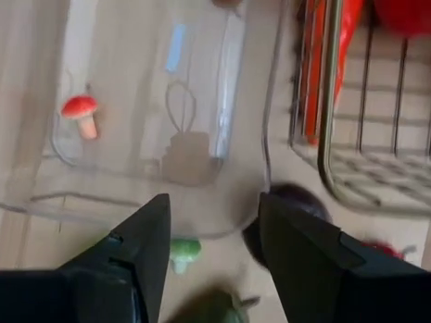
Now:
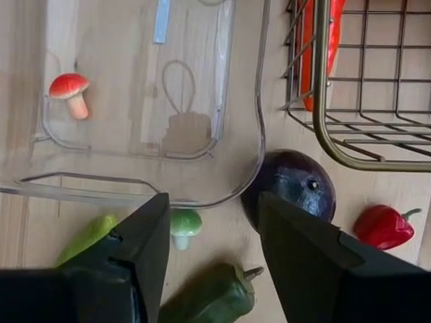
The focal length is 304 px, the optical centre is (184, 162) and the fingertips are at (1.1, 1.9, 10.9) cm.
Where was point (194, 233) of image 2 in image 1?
[192, 259]
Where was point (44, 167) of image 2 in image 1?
[49, 185]
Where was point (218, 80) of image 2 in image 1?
[220, 103]
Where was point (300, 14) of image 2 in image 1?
[307, 54]
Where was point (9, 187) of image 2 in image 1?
[17, 205]
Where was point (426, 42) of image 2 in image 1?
[424, 87]
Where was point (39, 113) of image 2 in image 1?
[49, 130]
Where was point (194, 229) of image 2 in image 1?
[193, 255]
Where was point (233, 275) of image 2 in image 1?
[229, 303]
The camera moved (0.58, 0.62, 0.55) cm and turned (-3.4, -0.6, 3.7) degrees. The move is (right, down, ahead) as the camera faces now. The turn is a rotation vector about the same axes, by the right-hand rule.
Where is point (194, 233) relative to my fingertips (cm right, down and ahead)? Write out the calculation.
Match in image 1: (192, 259)
Lens distortion: small
Corrected for the turn = (192, 259) rotated by (3.4, 0.6, -3.7) degrees = (201, 239)
Parallax in x = 201 - 194 = 7 px, too small to triangulate
Estimated depth ≈ 22.4 cm
Right of the camera = (x - centre x) × depth / focal length = (194 - 184) × 22.4 / 304 = 0.7 cm
Down from the camera = (y - centre y) × depth / focal length = (233 - 162) × 22.4 / 304 = 5.2 cm
From the fingertips = (right, down, depth) - fingertips = (0.7, 5.2, 22.4) - (1.1, 1.9, 10.9) = (-0.4, 3.3, 11.5) cm
Would the fingertips close on that exact spot? no
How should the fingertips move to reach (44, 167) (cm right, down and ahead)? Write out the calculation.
Match in image 1: (49, 185)
Lens distortion: small
Corrected for the turn = (49, 185) rotated by (3.4, 0.6, -3.7) degrees = (54, 175)
Parallax in x = 54 - 44 = 10 px
Pixels from centre = 54 - 184 = -130 px
Depth = (focal length × move right - pixels from centre × move ahead) / parallax = (304 × 0.58 - (-130) × 0.55) / 10 = (176.32 - (-71.5)) / 10 = 247.82 / 10 = 24.8 cm
Right of the camera = (x - centre x) × depth / focal length = (44 - 184) × 24.8 / 304 = -11.4 cm
Down from the camera = (y - centre y) × depth / focal length = (167 - 162) × 24.8 / 304 = 0.4 cm
From the fingertips = (right, down, depth) - fingertips = (-11.4, 0.4, 24.8) - (1.1, 1.9, 10.9) = (-12.5, -1.5, 13.9) cm
Would the fingertips close on that exact spot? no
